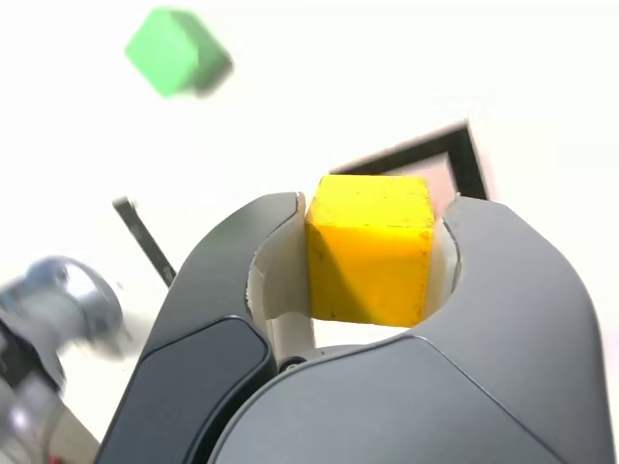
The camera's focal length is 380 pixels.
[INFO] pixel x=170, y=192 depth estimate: 31cm.
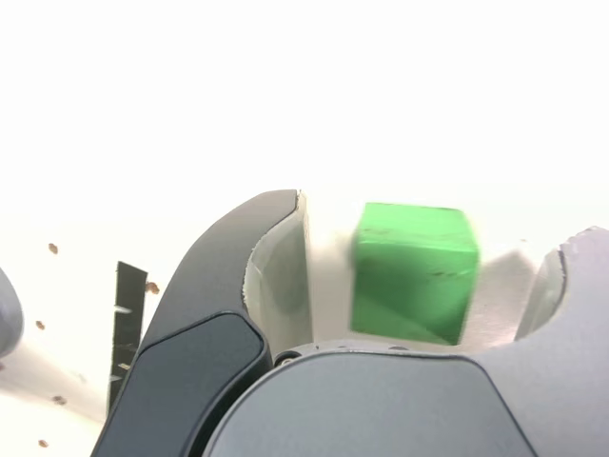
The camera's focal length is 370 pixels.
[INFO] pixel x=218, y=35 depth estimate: 15cm.
